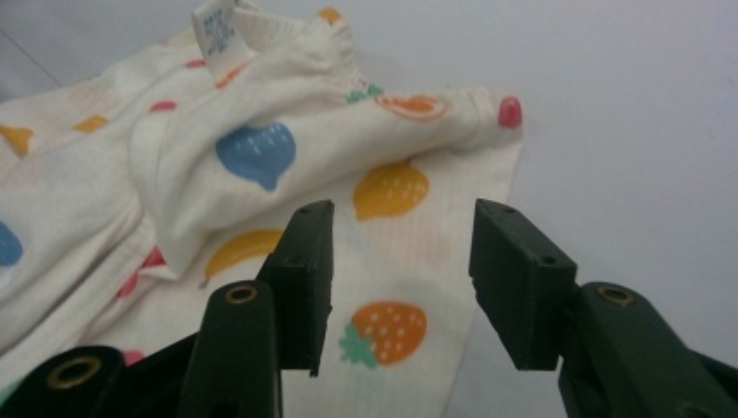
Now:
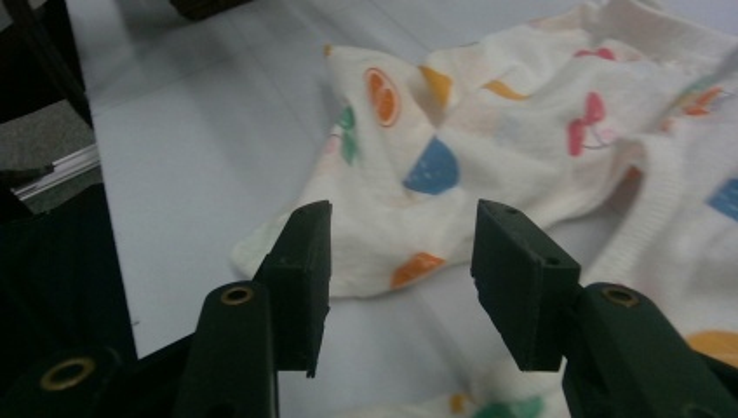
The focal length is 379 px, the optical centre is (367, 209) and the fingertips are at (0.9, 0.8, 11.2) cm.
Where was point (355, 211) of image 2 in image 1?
out of view
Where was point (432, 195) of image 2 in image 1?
[9, 267]
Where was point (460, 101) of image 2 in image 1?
[33, 154]
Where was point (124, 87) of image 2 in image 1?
out of view
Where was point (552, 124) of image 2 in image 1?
[101, 148]
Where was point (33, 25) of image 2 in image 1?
out of view
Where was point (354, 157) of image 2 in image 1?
out of view
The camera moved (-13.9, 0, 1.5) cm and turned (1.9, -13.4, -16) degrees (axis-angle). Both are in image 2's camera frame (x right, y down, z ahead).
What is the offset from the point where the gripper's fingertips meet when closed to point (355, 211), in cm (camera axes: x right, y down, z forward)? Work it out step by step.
Same point in image 1: out of view, so can't triangulate
Depth ≈ 16.4 cm
Right of the camera = (x - centre x) * depth / focal length = (355 - 367) * 16.4 / 379 = -0.5 cm
Down from the camera = (y - centre y) * depth / focal length = (211 - 209) * 16.4 / 379 = 0.1 cm
Offset = (right, down, depth) - fingertips = (-0.5, 0.1, 16.4) - (0.9, 0.8, 11.2) = (-1.4, -0.7, 5.2) cm
Would the fingertips close on that exact spot? no
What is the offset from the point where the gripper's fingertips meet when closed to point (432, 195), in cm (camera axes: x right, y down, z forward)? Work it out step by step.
Same point in image 1: (9, 267)
Lens distortion: small
Without the rotation = (9, 267) rotated by (-1.9, 13.4, 16) degrees = (144, 195)
Disparity in x = 144 - 432 = -288 px
Pixels from centre = 144 - 367 = -223 px
Depth = (focal length * move right - pixels from centre * move ahead) / disparity = (379 * (-13.9) - (-223) * 1.5) / (-288) = (-5268.1 - (-334.5)) / (-288) = -4933.6 / (-288) = 17.1 cm
Right of the camera = (x - centre x) * depth / focal length = (432 - 367) * 17.1 / 379 = 2.9 cm
Down from the camera = (y - centre y) * depth / focal length = (195 - 209) * 17.1 / 379 = -0.6 cm
Offset = (right, down, depth) - fingertips = (2.9, -0.6, 17.1) - (0.9, 0.8, 11.2) = (2.0, -1.4, 5.9) cm
Would the fingertips close on that exact spot? no
